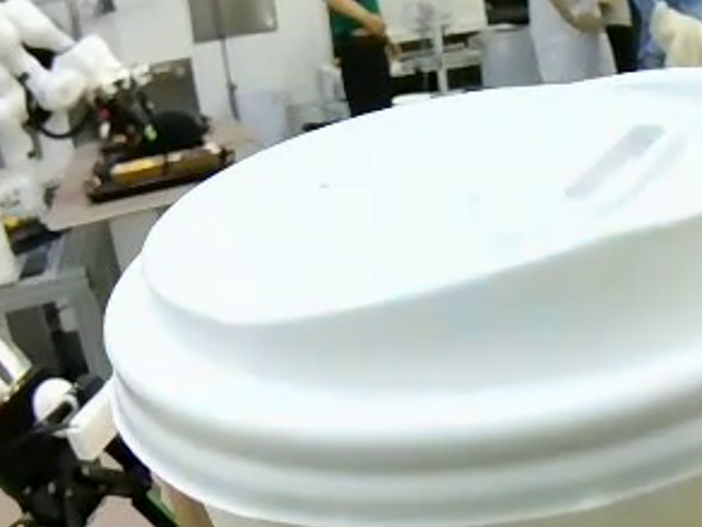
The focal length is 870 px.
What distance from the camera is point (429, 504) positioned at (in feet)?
0.215

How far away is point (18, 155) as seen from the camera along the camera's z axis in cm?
275.8

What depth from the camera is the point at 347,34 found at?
454.4 centimetres

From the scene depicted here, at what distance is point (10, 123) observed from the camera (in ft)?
8.949

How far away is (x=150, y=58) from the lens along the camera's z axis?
6.226 m

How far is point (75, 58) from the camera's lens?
2266 mm

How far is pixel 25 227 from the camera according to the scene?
2.597m

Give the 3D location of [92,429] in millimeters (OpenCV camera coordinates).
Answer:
(-167, 104, 539)

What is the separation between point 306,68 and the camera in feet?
21.263

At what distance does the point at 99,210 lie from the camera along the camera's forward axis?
210.2cm
